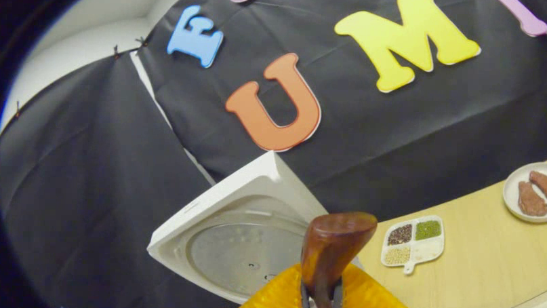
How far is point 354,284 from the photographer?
0.300 feet

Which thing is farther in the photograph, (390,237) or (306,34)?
(306,34)

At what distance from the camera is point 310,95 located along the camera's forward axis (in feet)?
2.058

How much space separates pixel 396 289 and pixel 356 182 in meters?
0.379

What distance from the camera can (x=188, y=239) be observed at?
201 millimetres

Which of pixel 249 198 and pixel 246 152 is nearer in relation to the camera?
pixel 249 198

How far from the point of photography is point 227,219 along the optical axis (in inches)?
7.41

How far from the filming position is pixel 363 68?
0.536 meters

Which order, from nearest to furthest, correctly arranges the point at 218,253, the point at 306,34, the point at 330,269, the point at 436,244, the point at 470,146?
1. the point at 330,269
2. the point at 218,253
3. the point at 436,244
4. the point at 470,146
5. the point at 306,34

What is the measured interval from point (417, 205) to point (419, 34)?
0.592 meters

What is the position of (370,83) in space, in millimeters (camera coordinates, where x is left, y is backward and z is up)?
(-258, -539, 230)

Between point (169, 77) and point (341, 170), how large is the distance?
2.536 feet

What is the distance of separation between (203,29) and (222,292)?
907mm

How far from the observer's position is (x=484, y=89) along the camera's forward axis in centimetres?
35.4

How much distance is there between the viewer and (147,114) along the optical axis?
80.2 centimetres

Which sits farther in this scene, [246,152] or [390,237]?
[246,152]

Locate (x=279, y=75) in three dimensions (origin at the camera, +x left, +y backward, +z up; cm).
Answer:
(-0.9, -64.8, 27.9)

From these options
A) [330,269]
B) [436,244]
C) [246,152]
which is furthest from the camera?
[246,152]

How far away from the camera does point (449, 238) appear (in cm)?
33.5

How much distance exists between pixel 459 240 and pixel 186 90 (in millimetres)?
983

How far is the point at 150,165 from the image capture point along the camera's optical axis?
822 mm

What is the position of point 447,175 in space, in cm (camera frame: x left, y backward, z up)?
(-49.3, -47.7, -5.8)

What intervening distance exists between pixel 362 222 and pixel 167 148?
85.6 centimetres
